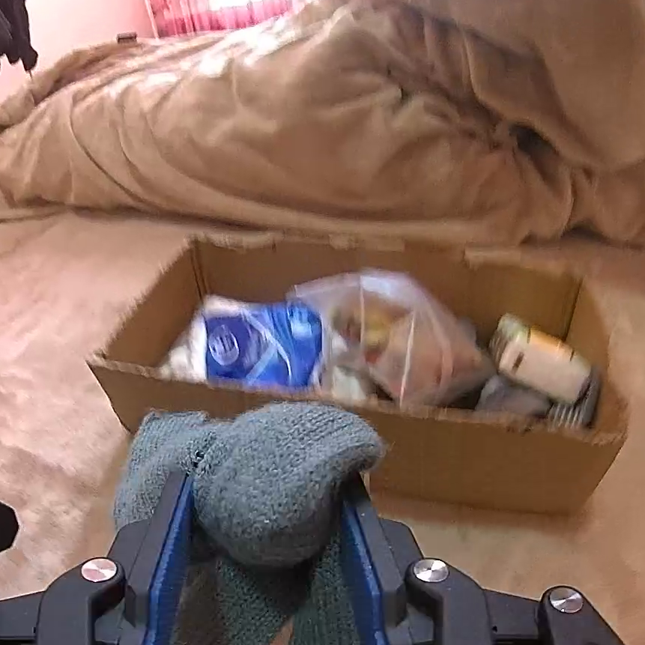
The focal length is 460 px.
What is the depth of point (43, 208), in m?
0.661
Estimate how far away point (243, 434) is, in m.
0.108
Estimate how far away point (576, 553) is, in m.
0.166
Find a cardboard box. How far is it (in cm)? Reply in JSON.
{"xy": [446, 455], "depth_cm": 17.5}
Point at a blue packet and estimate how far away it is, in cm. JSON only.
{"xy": [255, 343], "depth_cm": 22.9}
